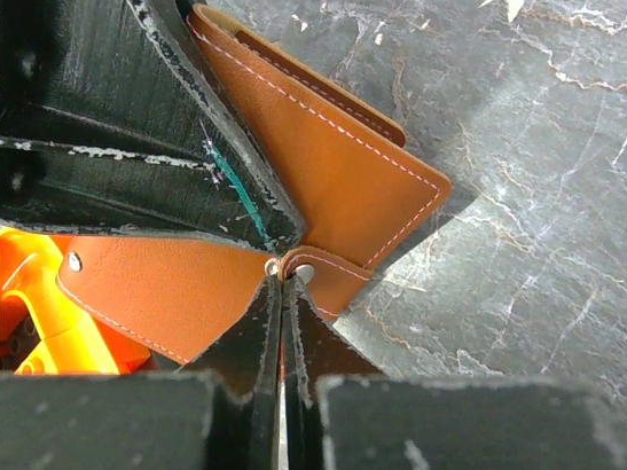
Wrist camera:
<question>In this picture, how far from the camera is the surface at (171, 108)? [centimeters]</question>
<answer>11.0 cm</answer>
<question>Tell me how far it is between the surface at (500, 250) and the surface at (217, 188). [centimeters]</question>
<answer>8.3 cm</answer>
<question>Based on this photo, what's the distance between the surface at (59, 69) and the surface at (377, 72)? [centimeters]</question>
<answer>10.2 cm</answer>
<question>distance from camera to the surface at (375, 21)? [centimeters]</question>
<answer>16.9 cm</answer>
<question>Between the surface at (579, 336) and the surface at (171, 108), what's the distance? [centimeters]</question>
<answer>12.0 cm</answer>
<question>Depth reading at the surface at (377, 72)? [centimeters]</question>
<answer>16.7 cm</answer>
